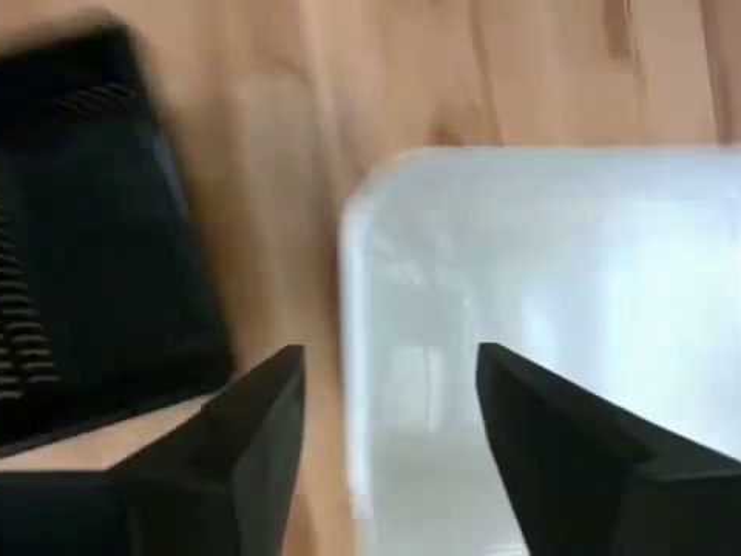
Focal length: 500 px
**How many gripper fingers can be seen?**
Two gripper fingers can be seen.

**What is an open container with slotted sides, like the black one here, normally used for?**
It is normally used for holding or storing small items.

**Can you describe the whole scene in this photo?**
The view looks down on a wooden surface with visible grain. A glossy white container with a rounded corner is on the right, and a black container with slots is on the left. Dark gripper fingers reach in from the bottom of the view.

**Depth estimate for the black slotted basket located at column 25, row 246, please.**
254 mm

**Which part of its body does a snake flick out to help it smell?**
A snake flicks out its tongue to help it smell.

